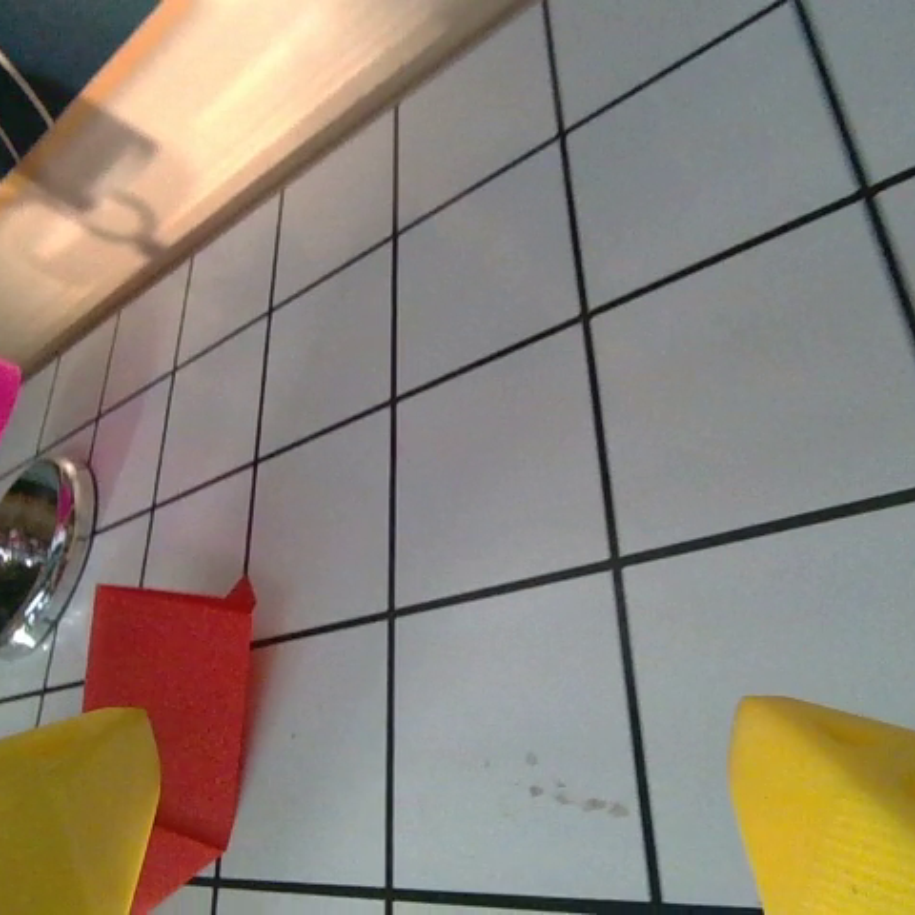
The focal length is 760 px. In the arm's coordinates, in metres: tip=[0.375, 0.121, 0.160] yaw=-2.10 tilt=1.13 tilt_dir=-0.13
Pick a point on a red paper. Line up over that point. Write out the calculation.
Red paper: at (168, 656)
Going straight down, the gripper lands at: (803, 816)
Gap right in the image ≈ -0.245 m
Gap up in the image ≈ 0.079 m
Image right, in the arm's axes = (cos(yaw), sin(yaw)) = (cos(-2.10), sin(-2.10)) = (-0.505, -0.863)
Image up, in the arm's axes = (-sin(yaw), cos(yaw)) = (0.863, -0.505)
Move = gap right · image right + gap up · image up = -0.245 · (-0.505, -0.863) + 0.079 · (0.863, -0.505) = (0.192, 0.172) m
Goal = tip + move = (0.375, 0.121) + (0.192, 0.172) = (0.567, 0.293) m
Distance to move = √(0.192² + 0.172²) = 0.258 m
Lined up before moving (within 0.02 m)? 0.258 ≥ 0.02, so no
